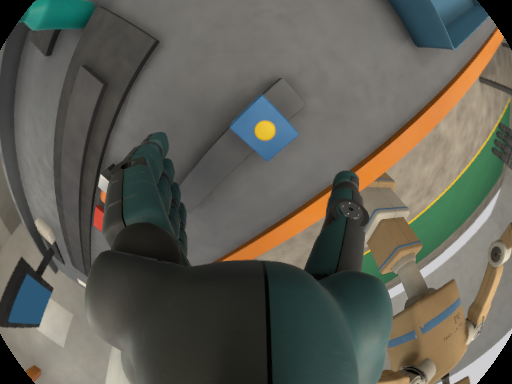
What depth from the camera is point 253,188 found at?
1.050 ft

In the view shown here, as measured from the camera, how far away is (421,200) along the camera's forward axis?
151.1 cm

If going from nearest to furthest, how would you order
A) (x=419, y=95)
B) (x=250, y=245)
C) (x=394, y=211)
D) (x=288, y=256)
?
(x=419, y=95) → (x=250, y=245) → (x=394, y=211) → (x=288, y=256)

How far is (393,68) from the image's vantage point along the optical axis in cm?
17.7

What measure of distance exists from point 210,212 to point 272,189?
137mm

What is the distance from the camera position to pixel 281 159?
0.286 meters

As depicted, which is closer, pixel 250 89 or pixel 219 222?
pixel 250 89

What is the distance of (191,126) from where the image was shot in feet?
0.818

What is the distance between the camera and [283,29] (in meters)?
0.165

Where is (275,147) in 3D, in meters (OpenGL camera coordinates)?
(0.022, 0.050, -0.192)

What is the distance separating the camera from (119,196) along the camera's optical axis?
0.189 ft

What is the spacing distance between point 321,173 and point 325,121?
95 mm

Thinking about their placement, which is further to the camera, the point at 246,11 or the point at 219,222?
the point at 219,222

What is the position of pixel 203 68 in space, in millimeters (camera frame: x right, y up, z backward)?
(-74, 173, -198)

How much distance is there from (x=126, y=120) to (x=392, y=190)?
3.815ft

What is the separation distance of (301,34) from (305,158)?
7.84 inches

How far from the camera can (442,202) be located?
1546 millimetres

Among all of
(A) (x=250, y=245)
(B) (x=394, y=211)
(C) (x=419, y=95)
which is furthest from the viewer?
(B) (x=394, y=211)

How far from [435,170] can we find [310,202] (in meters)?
2.171

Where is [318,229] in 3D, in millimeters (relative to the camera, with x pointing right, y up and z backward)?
(638, -383, -1698)

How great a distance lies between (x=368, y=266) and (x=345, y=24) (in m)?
3.139

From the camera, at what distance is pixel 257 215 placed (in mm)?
360
